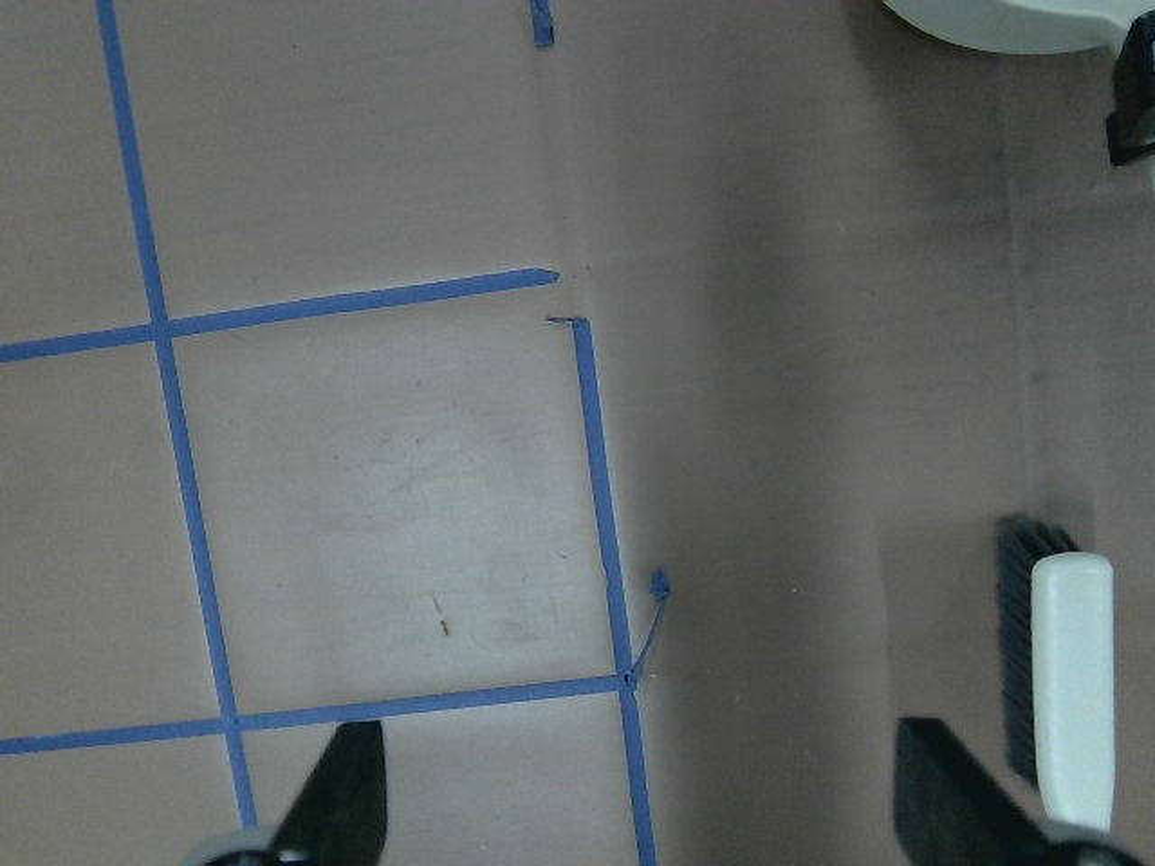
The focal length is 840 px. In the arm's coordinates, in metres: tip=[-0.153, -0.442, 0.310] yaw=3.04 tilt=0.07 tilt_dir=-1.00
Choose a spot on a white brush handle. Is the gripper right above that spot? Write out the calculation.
White brush handle: at (1072, 621)
Where the gripper would land: (633, 503)
Gap right in the image: about 0.218 m
Gap up in the image: about -0.057 m
Image right, in the arm's axes = (cos(yaw), sin(yaw)) = (cos(3.04), sin(3.04)) = (-0.995, 0.101)
Image up, in the arm's axes = (-sin(yaw), cos(yaw)) = (-0.101, -0.995)
Move = gap right * image right + gap up * image up = 0.218 * (-0.995, 0.101) + (-0.057) * (-0.101, -0.995) = (-0.211, 0.079) m
Target = tip + move = (-0.153, -0.442) + (-0.211, 0.079) = (-0.364, -0.363) m
Distance to move = sqrt((-0.211)^2 + 0.079^2) = 0.225 m
Lined up (within 0.02 m)? 0.225 >= 0.02, so no
